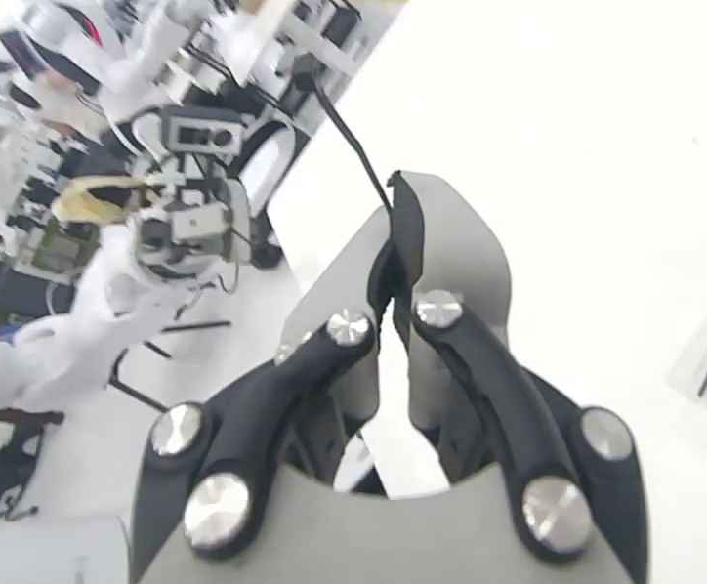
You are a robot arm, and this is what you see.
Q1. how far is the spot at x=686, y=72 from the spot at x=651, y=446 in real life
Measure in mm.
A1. Estimated: 261 mm.

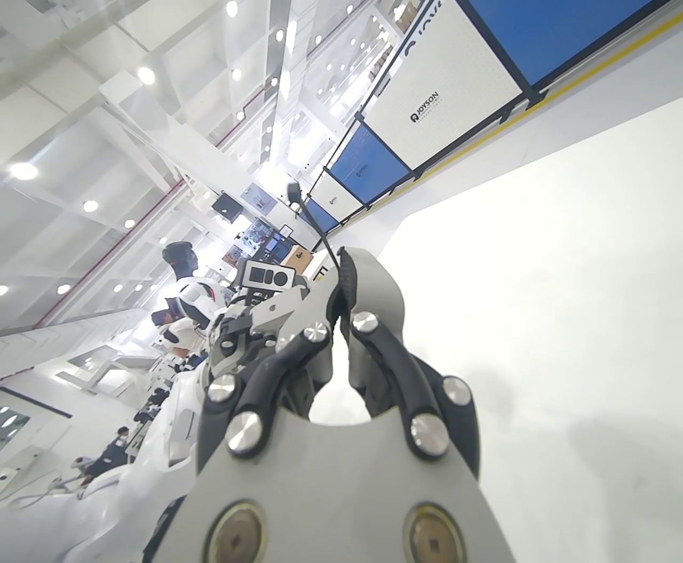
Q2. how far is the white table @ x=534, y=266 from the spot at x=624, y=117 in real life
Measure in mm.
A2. Estimated: 1705 mm.

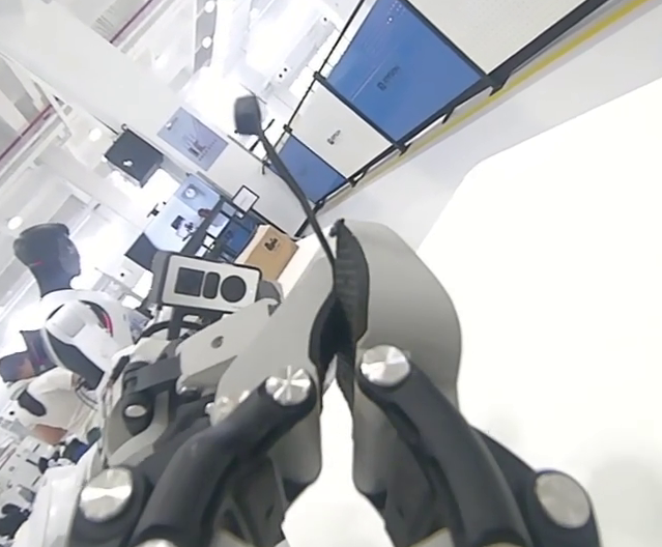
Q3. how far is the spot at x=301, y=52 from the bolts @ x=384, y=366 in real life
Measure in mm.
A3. Estimated: 6617 mm.

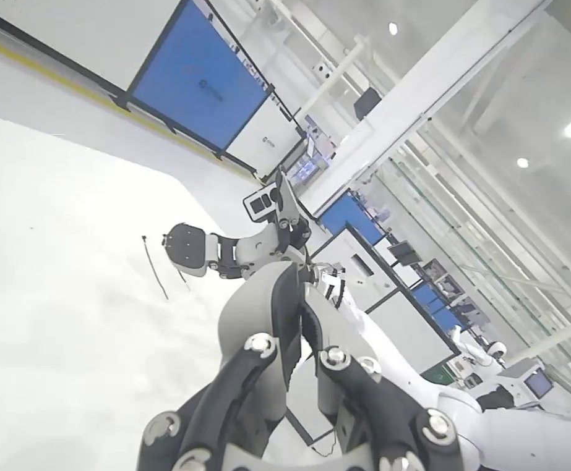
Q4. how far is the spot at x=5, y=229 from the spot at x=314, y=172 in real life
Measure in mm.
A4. Estimated: 3136 mm.

